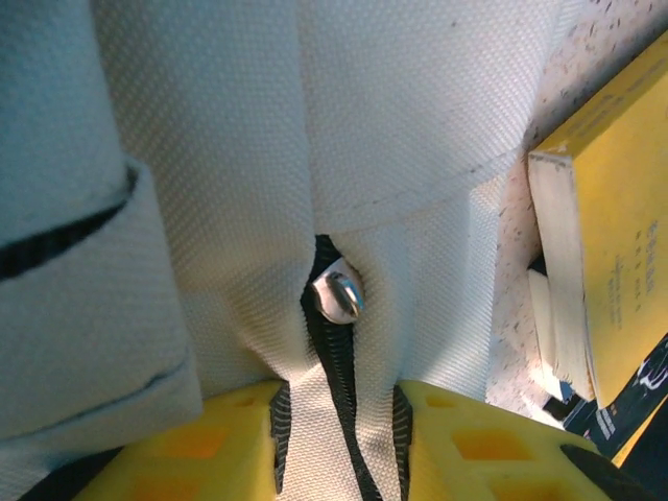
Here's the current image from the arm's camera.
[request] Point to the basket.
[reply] not in frame
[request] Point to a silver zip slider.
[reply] [339, 293]
